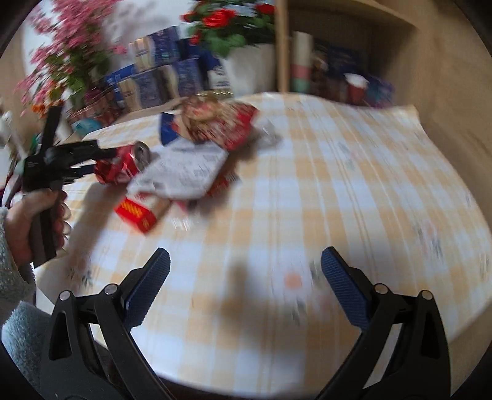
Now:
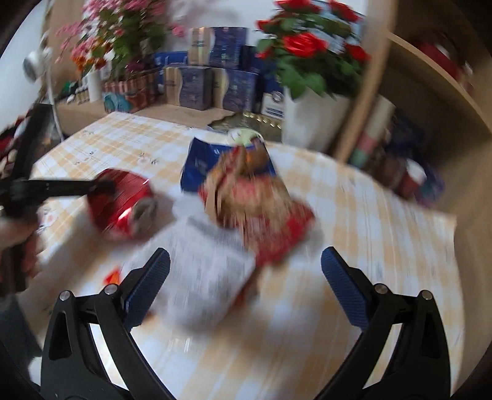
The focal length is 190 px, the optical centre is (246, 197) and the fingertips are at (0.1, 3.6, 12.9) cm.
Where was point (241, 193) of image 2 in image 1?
[199, 111]
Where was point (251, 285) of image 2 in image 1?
[229, 172]
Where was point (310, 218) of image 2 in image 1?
[254, 110]
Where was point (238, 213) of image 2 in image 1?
[201, 124]
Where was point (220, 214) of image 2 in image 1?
[190, 129]
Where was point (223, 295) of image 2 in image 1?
[205, 173]
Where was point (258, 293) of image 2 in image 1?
[238, 178]
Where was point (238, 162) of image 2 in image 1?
[193, 100]
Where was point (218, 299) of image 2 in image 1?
[203, 175]
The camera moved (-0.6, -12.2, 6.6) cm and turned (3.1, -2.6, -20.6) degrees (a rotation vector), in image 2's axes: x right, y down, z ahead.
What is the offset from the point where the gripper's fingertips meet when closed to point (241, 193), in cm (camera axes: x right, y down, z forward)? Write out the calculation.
Match in image 1: (199, 111)
Lens distortion: too large to triangulate
Depth by eye ≈ 19.6 cm
Right of the camera = (x - centre x) · depth / focal length = (241 - 246) · 19.6 / 190 = -0.5 cm
Down from the camera = (y - centre y) · depth / focal length = (193 - 197) · 19.6 / 190 = -0.4 cm
From the fingertips = (right, down, depth) - fingertips = (-0.5, -0.4, 19.6) - (0.1, 3.6, 12.9) = (-0.6, -4.0, 6.7) cm
Between the fingers? no
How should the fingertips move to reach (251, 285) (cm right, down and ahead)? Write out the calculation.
Match in image 1: (229, 172)
Lens distortion: small
Corrected for the turn = (229, 172) rotated by (-3.1, 2.6, 20.6) degrees = (246, 179)
Shift in y = 179 - 285 = -106 px
Pixels from centre = 179 - 197 = -18 px
Depth = (focal length · move down - pixels from centre · move ahead) / shift = (190 · (-12.2) - (-18) · 6.6) / (-106) = (-2318 - (-118.8)) / (-106) = -2199.2 / (-106) = 20.7 cm
Right of the camera ≈ 0.6 cm
Down from the camera ≈ 10.3 cm
From the fingertips = (right, down, depth) - fingertips = (0.6, 10.3, 20.7) - (0.1, 3.6, 12.9) = (0.5, 6.7, 7.8) cm
Between the fingers? no
